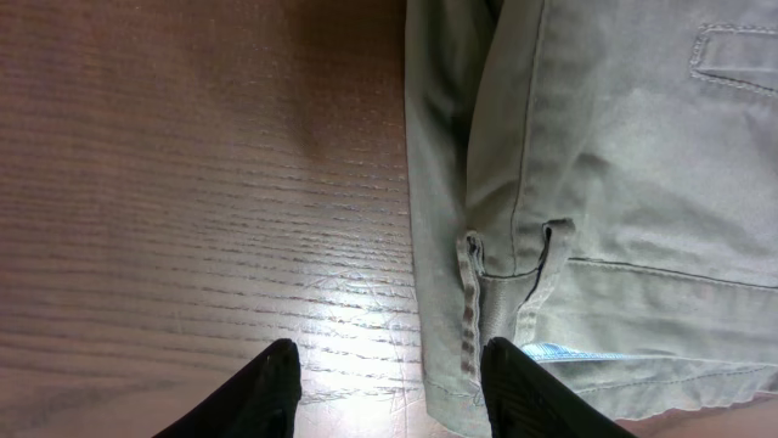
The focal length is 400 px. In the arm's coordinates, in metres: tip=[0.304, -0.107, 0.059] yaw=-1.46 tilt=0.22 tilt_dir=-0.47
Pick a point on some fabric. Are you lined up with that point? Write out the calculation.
Fabric: at (592, 104)
Where the gripper would land: (369, 257)
Offset right in the picture ~ 0.077 m
Offset up in the picture ~ 0.061 m
Picture right, in the arm's axes = (cos(yaw), sin(yaw)) = (cos(-1.46), sin(-1.46)) = (0.111, -0.994)
Picture up, in the arm's axes = (-sin(yaw), cos(yaw)) = (0.994, 0.111)
Move = offset right * picture right + offset up * picture up = 0.077 * (0.111, -0.994) + 0.061 * (0.994, 0.111) = (0.069, -0.070) m
Target = tip + move = (0.304, -0.107) + (0.069, -0.070) = (0.373, -0.177) m
Distance to move = sqrt(0.069**2 + (-0.070)**2) = 0.098 m
Lined up (within 0.02 m)? 0.098 >= 0.02, so no
